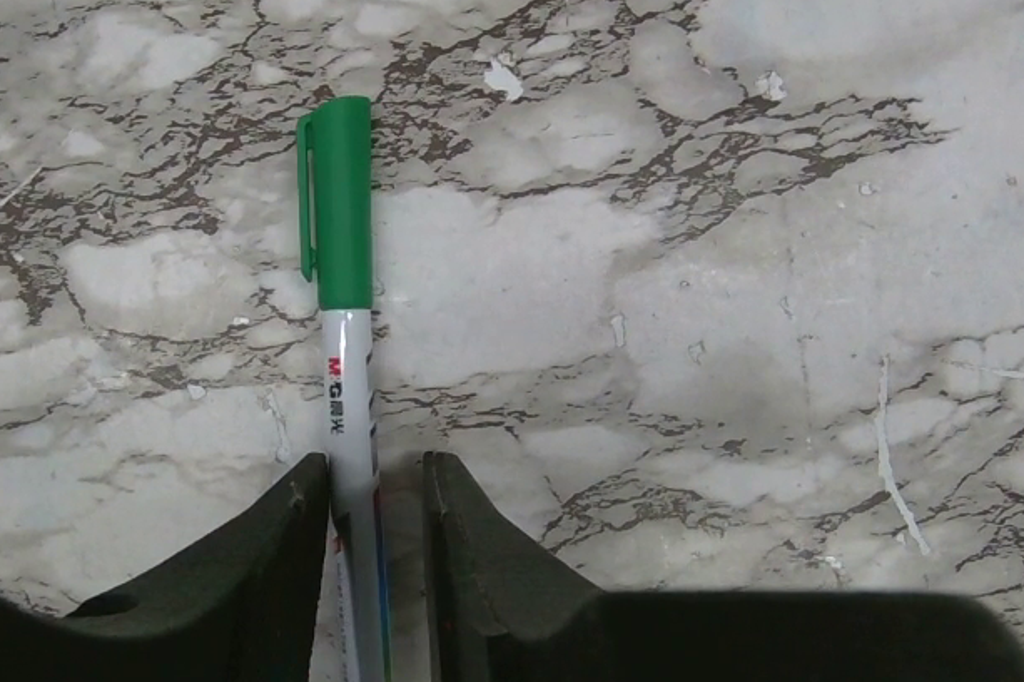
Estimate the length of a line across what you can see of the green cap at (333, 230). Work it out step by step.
Actual span ≈ 4.0 cm
Edges: (332, 99), (335, 308)
Apparent span = sqrt((335 - 332)^2 + (308 - 99)^2) = 209 px
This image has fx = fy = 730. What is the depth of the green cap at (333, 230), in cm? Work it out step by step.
Depth = focal length * actual span / apparent span = 730 * 4.0 / 209 = 14.0 cm
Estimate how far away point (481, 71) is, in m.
0.150
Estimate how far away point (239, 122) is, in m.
0.151
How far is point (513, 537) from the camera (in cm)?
9.8
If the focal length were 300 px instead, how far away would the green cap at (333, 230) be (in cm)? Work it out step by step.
Depth = focal length * actual span / apparent span = 300 * 4.0 / 209 = 5.7 cm
